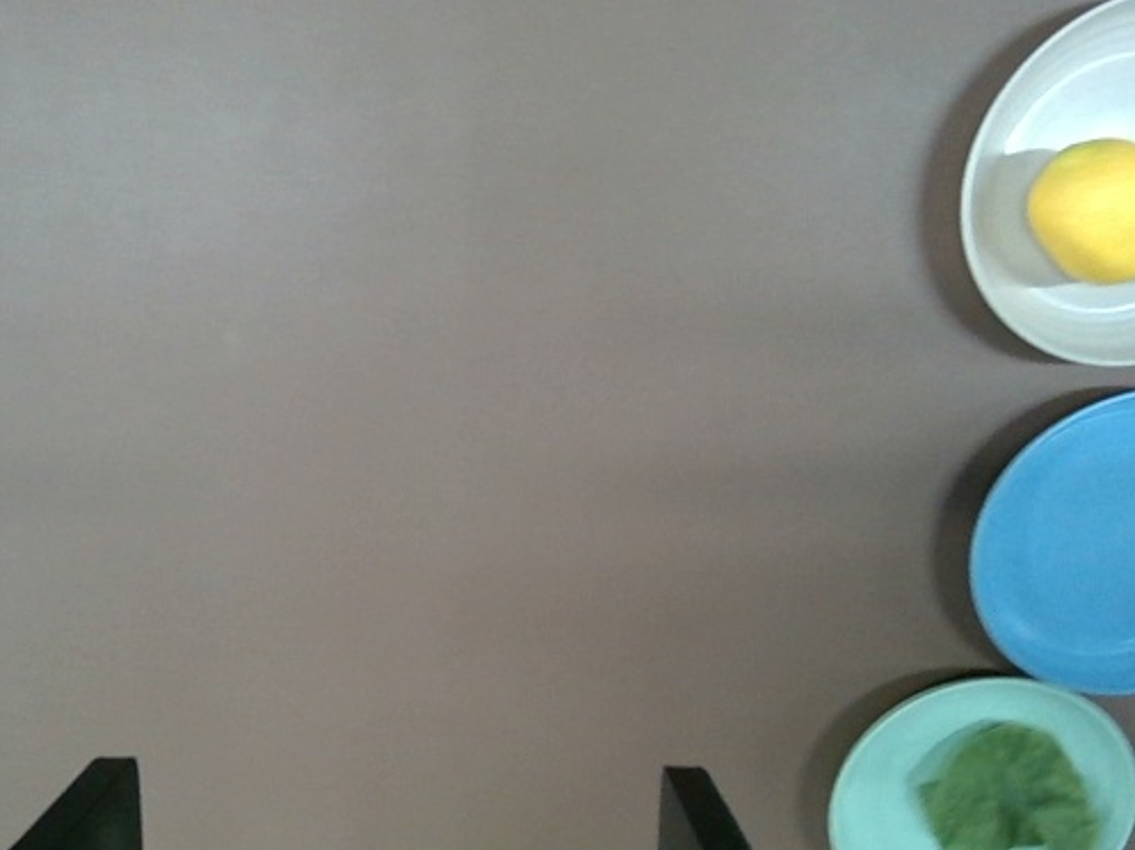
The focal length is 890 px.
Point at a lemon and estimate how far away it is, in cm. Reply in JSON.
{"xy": [1101, 199], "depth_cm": 44.6}
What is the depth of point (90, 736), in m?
0.630
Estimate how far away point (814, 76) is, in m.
0.491
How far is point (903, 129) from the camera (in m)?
0.496
